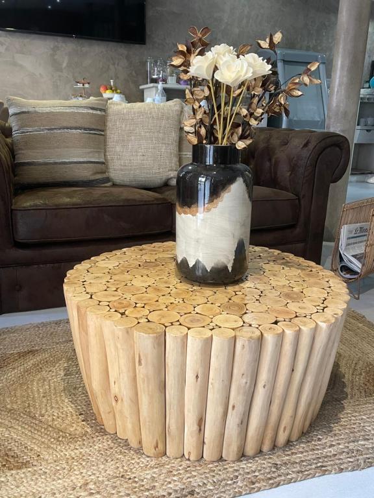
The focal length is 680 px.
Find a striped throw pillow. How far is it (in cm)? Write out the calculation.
Pixel: (58, 142)
Endpoints: (9, 120), (104, 164)
Span in the image = sqrt((104 - 9)^2 + (164 - 120)^2) = 105 px
Physical span: about 46.4 cm
Distance from the camera = focal length * physical span / span in the image = 680 * 46.4 / 105 = 300.5 cm
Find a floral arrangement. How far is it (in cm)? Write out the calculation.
Pixel: (232, 88)
Endpoints: (186, 91), (319, 82)
Span in the image = sqrt((319 - 186)^2 + (91 - 82)^2) = 133 px
Physical span: about 34.9 cm
Distance from the camera = focal length * physical span / span in the image = 680 * 34.9 / 133 = 178.4 cm
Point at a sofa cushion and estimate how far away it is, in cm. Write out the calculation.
Pixel: (88, 214)
Endpoints: (12, 216), (171, 211)
Span in the image = sqrt((171 - 12)^2 + (216 - 211)^2) = 159 px
Physical span: about 63.9 cm
Distance from the camera = focal length * physical span / span in the image = 680 * 63.9 / 159 = 273.3 cm
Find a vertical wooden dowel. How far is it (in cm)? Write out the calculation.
Pixel: (240, 390)
Endpoints: (231, 459), (249, 327)
Span in the image = sqrt((249 - 231)^2 + (459 - 327)^2) = 133 px
Physical span: about 32.6 cm
Distance from the camera = focal length * physical span / span in the image = 680 * 32.6 / 133 = 166.7 cm
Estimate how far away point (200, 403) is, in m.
1.684
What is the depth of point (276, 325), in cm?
166.3
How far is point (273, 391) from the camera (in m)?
1.722
